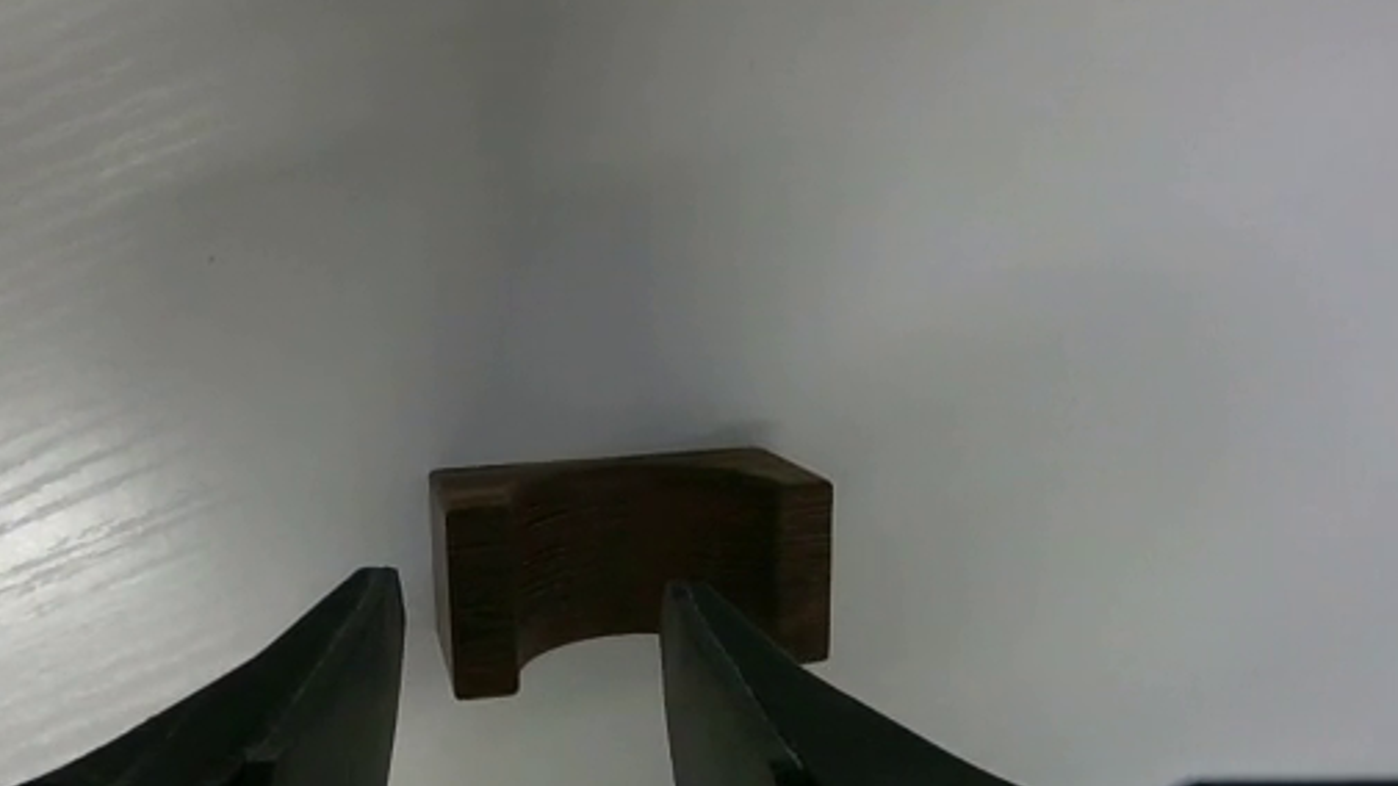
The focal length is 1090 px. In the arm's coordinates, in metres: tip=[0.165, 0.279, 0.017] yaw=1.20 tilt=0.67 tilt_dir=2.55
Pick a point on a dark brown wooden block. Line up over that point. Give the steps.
Dark brown wooden block: at (555, 552)
Going straight down, the gripper lands at: (508, 595)
Error right in the image ≈ 0.010 m
Error up in the image ≈ 0.003 m
Image right, in the arm's axes = (cos(yaw), sin(yaw)) = (cos(1.20), sin(1.20)) = (0.362, 0.932)
Image up, in the arm's axes = (-sin(yaw), cos(yaw)) = (-0.932, 0.362)
Move = error right × image right + error up × image up = 0.010 × (0.362, 0.932) + 0.003 × (-0.932, 0.362) = (0.001, 0.010) m
Goal = tip + move = (0.165, 0.279) + (0.001, 0.010) = (0.166, 0.289) m
Distance to move = √(0.001² + 0.010²) = 0.010 m
Already lined up (within 0.02 m)? 0.010 < 0.02, so yes
